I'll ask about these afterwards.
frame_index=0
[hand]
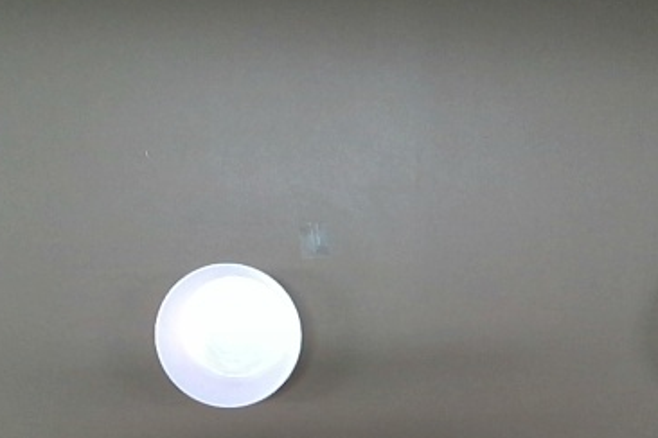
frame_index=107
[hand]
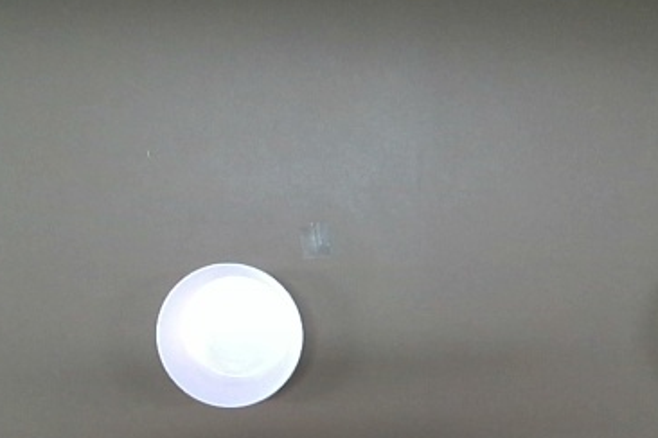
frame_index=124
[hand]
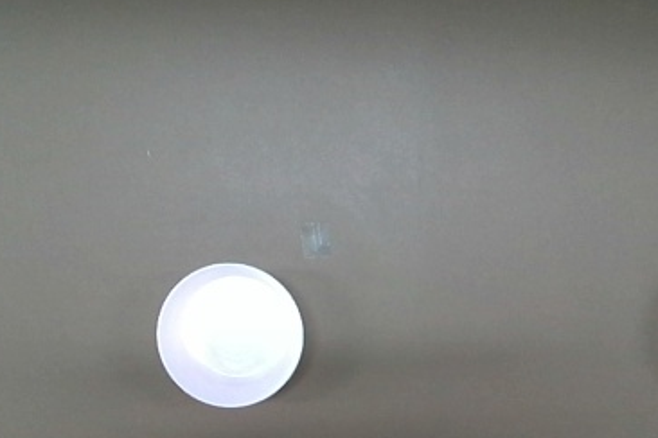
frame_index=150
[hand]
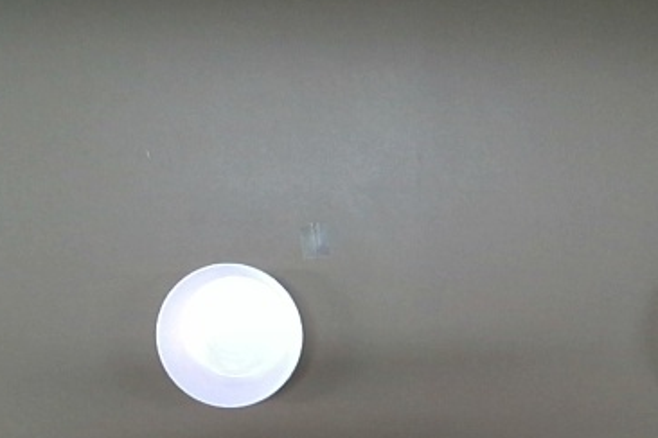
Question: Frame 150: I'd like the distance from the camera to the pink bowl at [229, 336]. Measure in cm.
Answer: about 60.7 cm

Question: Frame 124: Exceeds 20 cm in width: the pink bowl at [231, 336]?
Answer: no

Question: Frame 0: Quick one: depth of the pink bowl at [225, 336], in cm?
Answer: about 60.7 cm

